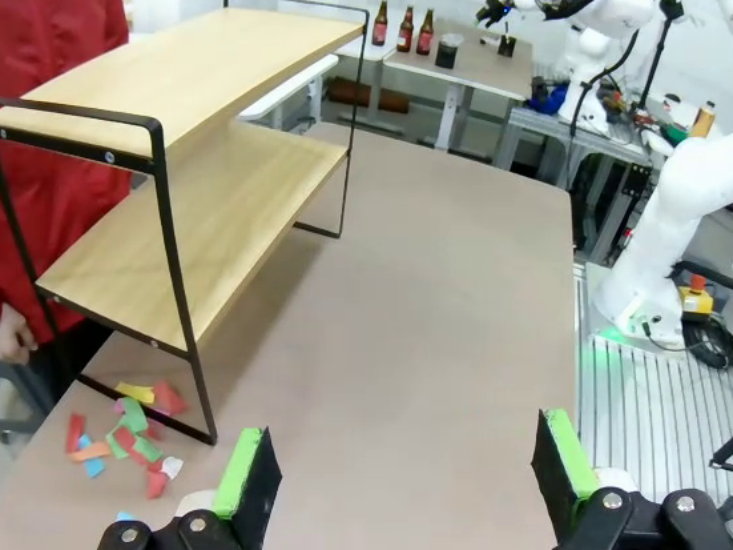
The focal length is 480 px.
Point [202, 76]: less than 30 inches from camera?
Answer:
Yes.
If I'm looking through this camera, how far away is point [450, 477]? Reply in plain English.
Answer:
Maybe 19.3 inches.
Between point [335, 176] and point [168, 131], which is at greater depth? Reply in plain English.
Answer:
Point [335, 176] is the more distant one.
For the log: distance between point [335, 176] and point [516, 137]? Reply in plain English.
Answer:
The distance is about 48.6 inches.
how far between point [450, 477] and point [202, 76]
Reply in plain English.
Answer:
Looks like 18.2 inches.
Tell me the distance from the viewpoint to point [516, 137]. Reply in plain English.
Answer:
Looks like 73.8 inches.
